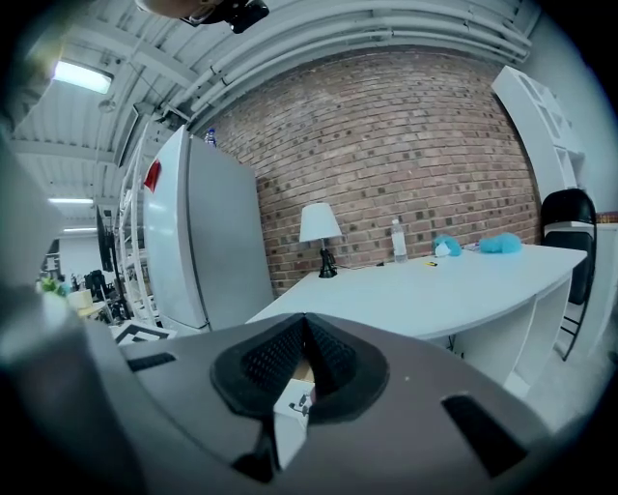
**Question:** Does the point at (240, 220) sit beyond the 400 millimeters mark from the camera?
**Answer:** Yes

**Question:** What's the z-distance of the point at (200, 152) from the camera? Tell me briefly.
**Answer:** Somewhere near 488 millimeters.

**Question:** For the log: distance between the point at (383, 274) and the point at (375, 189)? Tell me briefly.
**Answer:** Roughly 450 millimeters in a straight line.

